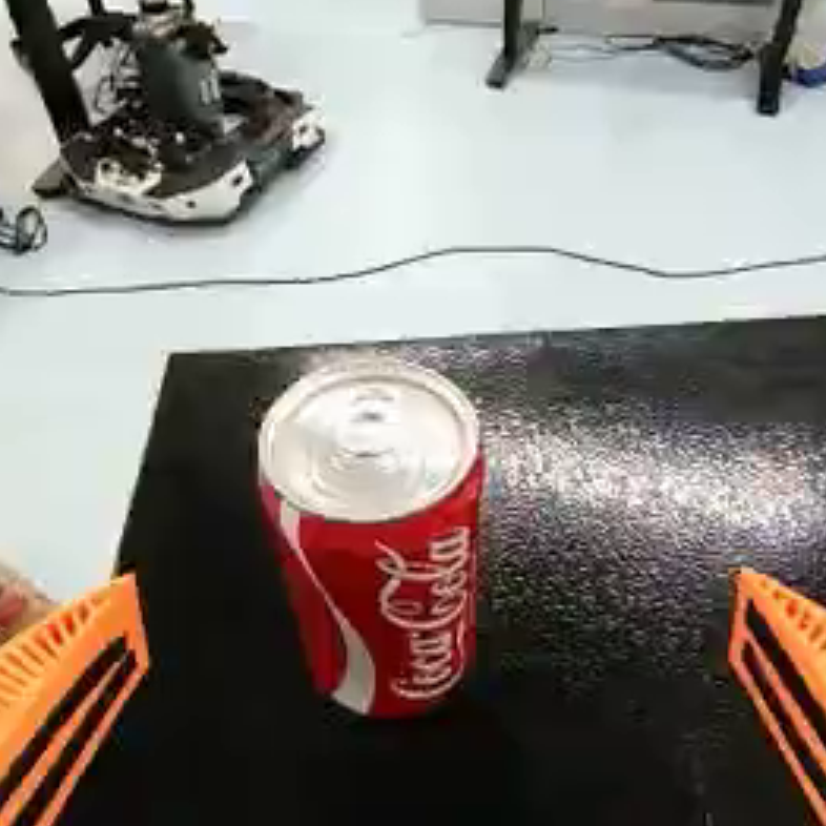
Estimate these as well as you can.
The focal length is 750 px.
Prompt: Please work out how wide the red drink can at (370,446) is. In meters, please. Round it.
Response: Best guess: 0.05 meters.

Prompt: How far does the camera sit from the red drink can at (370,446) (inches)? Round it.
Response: Depth: 7 inches.

